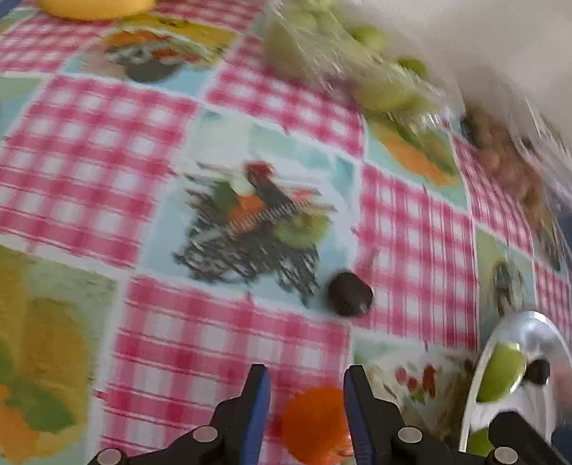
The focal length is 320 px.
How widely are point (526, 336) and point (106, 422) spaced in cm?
33.2

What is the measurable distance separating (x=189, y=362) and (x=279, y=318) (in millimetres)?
54

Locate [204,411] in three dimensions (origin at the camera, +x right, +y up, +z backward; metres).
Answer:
(-0.041, -0.084, -0.134)

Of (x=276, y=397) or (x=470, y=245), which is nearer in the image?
(x=276, y=397)

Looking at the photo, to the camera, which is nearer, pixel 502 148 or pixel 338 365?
pixel 338 365

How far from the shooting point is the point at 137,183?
170 millimetres

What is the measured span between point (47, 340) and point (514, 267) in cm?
38.9

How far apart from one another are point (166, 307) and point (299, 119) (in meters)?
0.16

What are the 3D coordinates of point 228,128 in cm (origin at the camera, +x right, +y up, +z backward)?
(-3.8, 7.1, -20.8)

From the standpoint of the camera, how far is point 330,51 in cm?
21.3

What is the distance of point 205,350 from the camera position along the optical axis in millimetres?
147

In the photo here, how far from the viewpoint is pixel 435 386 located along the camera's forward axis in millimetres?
185

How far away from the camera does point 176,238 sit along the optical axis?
166mm

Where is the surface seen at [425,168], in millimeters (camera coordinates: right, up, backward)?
(124, 61, -269)

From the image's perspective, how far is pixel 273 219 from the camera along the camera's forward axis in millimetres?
192

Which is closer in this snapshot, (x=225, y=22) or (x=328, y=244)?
(x=328, y=244)

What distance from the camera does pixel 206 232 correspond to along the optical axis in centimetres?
17.4

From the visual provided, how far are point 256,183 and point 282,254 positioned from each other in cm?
4.8

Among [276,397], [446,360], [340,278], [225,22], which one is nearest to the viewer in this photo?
[276,397]

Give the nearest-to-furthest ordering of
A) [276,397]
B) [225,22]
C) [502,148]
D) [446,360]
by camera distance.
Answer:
1. [276,397]
2. [446,360]
3. [225,22]
4. [502,148]

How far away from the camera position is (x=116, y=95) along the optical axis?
0.621 ft

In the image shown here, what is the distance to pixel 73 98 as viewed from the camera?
177 millimetres

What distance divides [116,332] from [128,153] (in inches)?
4.12
